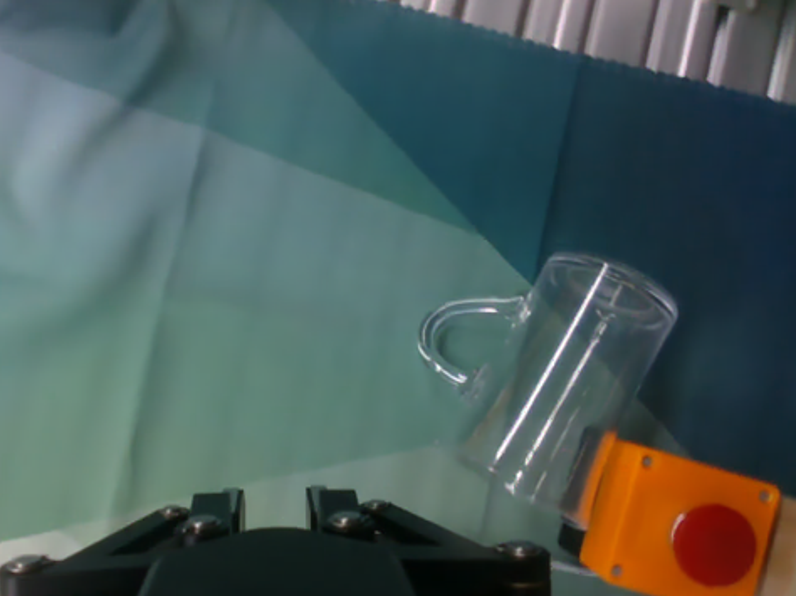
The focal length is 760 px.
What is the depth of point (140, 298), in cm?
45.1
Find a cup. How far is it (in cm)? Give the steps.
Position in the image: (549, 390)
Endpoints: (484, 471), (578, 254)
Size in the image = √((578 − 484)² + (471 − 254)²) = 236 px
Physical size ≈ 13.8 cm
Distance from the camera = focal length × physical size ÷ size in the image = 760 × 13.8 ÷ 236 = 44.4 cm
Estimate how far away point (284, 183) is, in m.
0.457
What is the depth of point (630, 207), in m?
0.461
